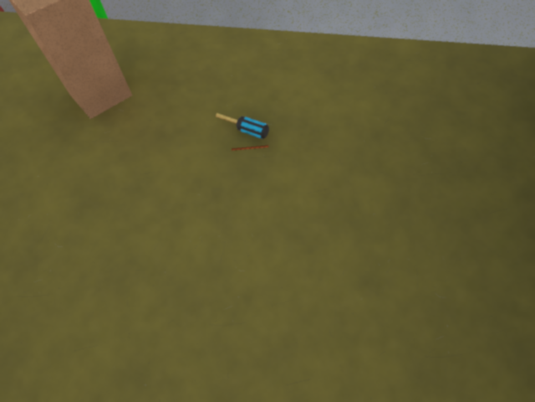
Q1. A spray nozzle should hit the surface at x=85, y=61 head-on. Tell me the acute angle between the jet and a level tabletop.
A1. 0 deg

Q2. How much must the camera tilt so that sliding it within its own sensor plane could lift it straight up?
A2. 60 deg

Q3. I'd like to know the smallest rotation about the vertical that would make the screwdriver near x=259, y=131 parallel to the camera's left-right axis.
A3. 25 deg

